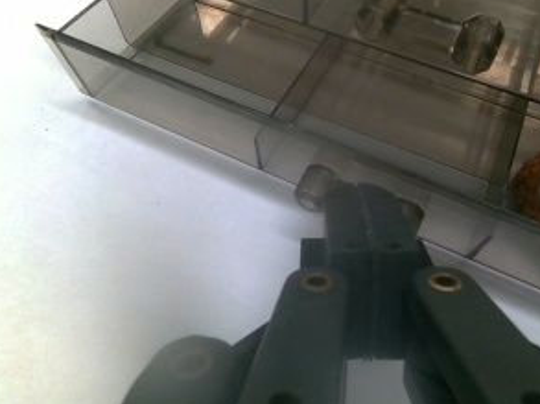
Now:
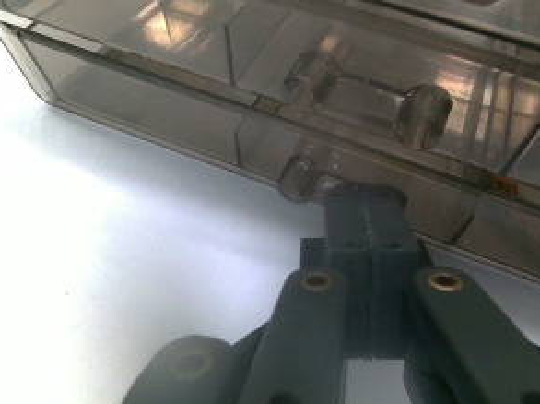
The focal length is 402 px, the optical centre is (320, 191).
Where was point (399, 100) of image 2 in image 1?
[456, 29]
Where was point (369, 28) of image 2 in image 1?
out of view
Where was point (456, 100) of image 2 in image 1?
[509, 28]
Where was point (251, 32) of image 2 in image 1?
out of view
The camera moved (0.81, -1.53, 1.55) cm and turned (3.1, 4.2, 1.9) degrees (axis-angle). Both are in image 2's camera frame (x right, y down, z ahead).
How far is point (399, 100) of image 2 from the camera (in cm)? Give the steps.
Same point in image 1: (456, 29)
Lens distortion: small
Without the rotation = (456, 29) rotated by (-3.1, -4.2, -1.9) degrees = (417, 53)
Parallax in y = 53 - 100 = -47 px
Pixels from centre = 53 - 191 = -138 px
Depth = (focal length * move down - pixels from centre * move ahead) / parallax = (402 * (-1.53) - (-138) * 1.55) / (-47) = (-615.06 - (-213.9)) / (-47) = -401.16 / (-47) = 8.5 cm
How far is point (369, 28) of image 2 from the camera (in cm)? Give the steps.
Same point in image 1: out of view, so can't triangulate
Depth by eye: about 7.8 cm
